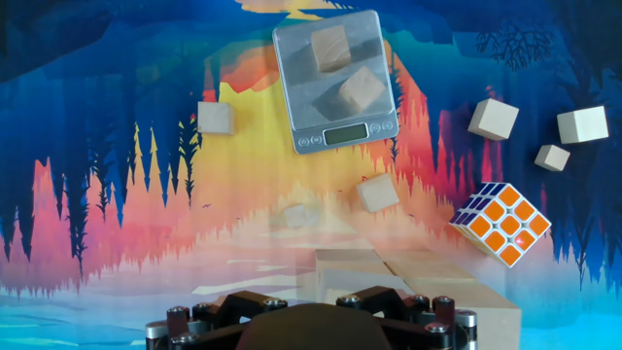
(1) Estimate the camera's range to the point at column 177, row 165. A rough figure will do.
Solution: 0.45 meters
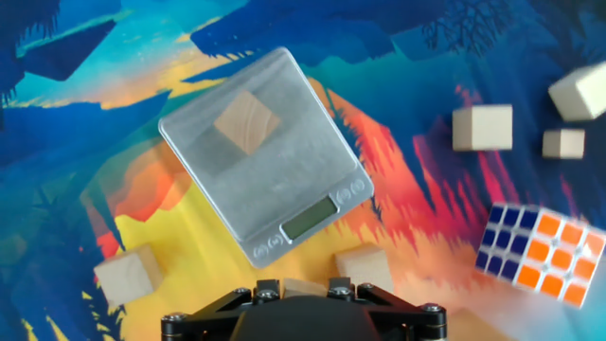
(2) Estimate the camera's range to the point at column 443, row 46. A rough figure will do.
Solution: 0.33 meters
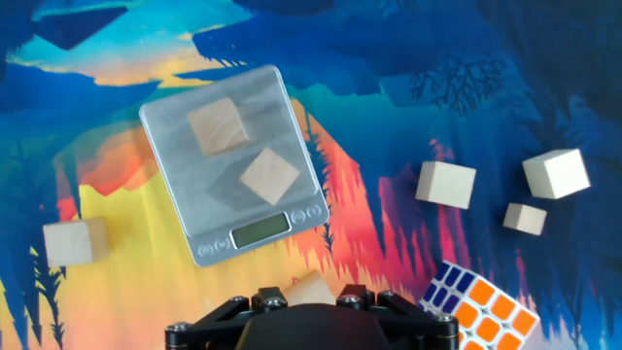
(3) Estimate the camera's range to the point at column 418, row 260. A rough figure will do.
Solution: 0.35 meters
